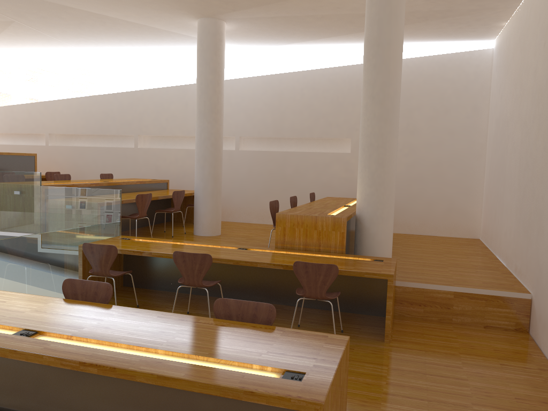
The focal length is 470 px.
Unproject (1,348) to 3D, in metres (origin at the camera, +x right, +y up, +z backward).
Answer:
(-1.28, -0.67, -2.23)

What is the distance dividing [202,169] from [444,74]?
433 cm

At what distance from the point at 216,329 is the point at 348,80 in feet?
21.9

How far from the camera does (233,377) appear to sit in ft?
6.55

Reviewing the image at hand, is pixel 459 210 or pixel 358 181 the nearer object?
pixel 358 181

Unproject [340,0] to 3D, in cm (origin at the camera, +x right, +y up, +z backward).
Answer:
(82, 256, -591)

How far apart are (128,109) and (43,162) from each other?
2.39m

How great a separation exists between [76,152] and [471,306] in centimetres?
847

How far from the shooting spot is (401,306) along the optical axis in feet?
15.7

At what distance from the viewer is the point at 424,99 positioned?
804cm

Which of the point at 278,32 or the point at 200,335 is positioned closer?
the point at 200,335

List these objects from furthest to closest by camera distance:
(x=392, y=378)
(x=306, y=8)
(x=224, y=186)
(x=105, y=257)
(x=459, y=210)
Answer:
(x=224, y=186) > (x=459, y=210) > (x=306, y=8) > (x=105, y=257) > (x=392, y=378)

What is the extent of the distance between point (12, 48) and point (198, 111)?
5.06m

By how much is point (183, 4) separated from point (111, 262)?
3.86 meters

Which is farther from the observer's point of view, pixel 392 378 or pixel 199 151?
pixel 199 151

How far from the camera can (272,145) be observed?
358 inches

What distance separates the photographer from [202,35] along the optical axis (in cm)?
707

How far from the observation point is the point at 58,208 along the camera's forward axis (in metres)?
5.81

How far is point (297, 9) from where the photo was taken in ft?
20.9

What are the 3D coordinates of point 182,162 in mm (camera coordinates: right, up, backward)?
(-1819, 854, -9405)

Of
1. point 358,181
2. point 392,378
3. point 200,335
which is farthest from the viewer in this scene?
point 358,181

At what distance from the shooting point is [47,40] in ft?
29.2

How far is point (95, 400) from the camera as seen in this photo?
2.12m
